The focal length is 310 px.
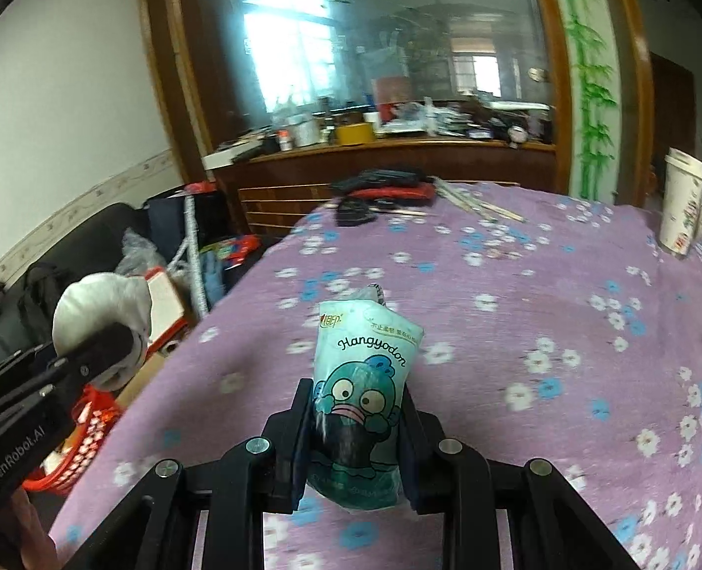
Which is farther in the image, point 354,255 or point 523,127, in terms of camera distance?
point 523,127

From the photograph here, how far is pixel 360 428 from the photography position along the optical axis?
0.089m

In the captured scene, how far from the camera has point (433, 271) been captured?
36.0 centimetres

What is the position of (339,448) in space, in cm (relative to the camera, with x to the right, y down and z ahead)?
(-0.4, 5.2, 8.7)

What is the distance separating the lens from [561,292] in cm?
29.1

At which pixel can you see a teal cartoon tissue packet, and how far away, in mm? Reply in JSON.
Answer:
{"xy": [360, 393], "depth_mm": 93}

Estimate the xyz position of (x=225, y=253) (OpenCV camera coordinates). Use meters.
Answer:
(-0.448, -0.120, 1.026)

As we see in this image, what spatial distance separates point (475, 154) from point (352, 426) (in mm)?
757

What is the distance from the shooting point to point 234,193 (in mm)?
1134

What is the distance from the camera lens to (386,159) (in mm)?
764

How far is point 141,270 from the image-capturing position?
903 millimetres

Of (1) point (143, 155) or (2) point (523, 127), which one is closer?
(2) point (523, 127)

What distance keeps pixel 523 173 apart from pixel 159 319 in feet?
3.424

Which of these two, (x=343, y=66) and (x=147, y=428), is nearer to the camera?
(x=147, y=428)

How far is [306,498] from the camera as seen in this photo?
166 millimetres

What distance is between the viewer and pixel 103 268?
888mm

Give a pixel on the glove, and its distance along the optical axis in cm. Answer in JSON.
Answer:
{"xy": [102, 323], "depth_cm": 11.7}

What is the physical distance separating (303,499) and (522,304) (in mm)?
277

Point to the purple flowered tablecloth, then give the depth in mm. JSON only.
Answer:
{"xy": [529, 323], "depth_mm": 263}

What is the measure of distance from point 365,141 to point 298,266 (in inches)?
20.24
